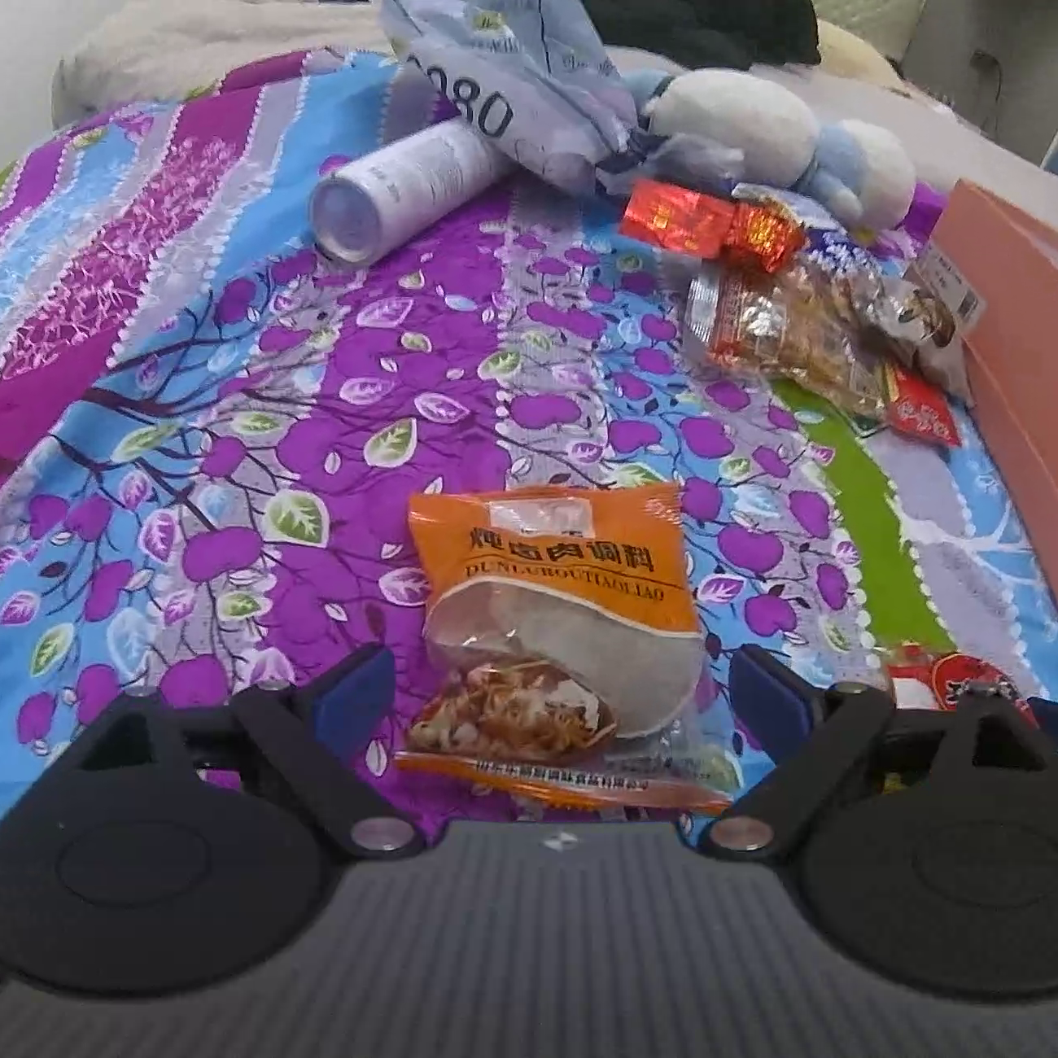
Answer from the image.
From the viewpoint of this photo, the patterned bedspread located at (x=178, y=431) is 0.200 m away.
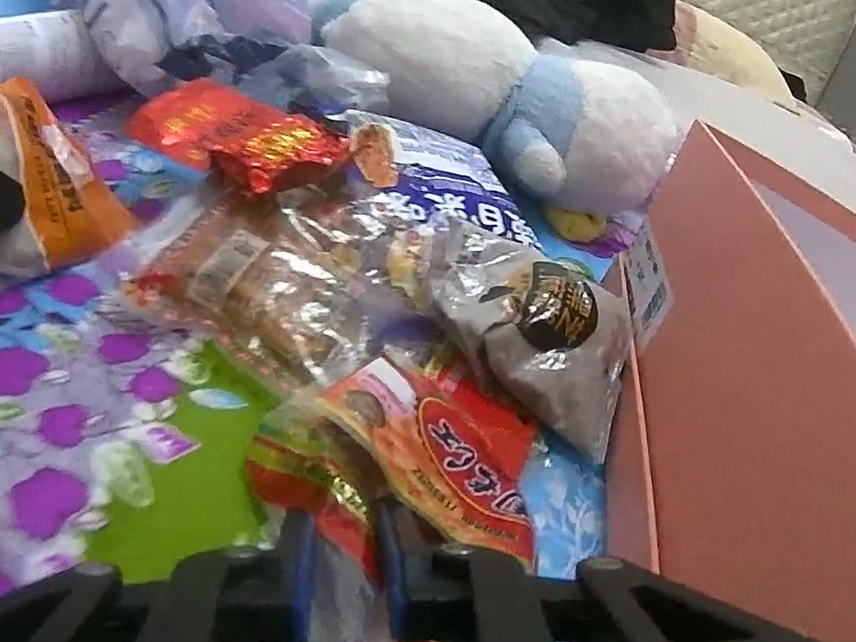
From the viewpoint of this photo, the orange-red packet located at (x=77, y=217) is 0.234 m away.
